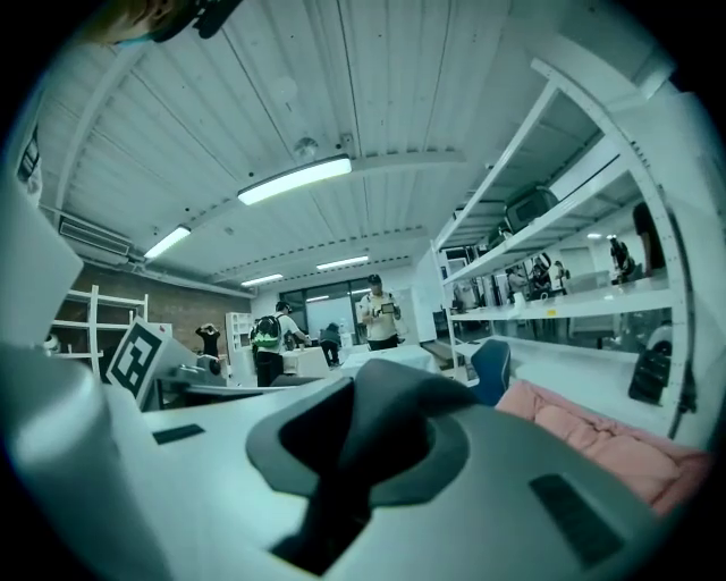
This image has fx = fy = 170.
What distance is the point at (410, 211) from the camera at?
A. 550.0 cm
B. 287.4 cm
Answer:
B
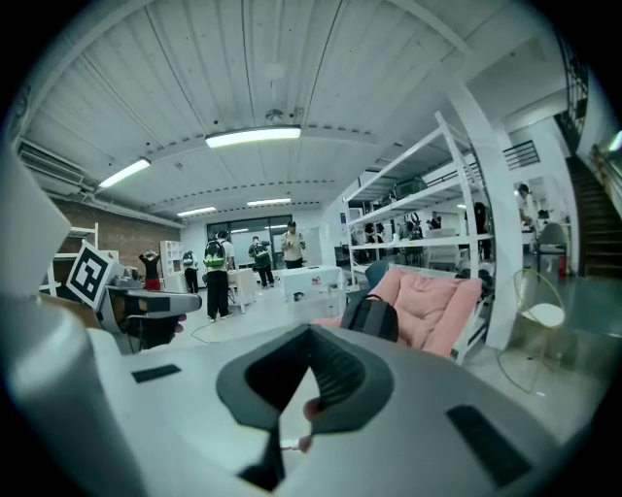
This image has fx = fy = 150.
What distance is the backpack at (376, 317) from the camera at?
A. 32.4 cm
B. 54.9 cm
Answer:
B
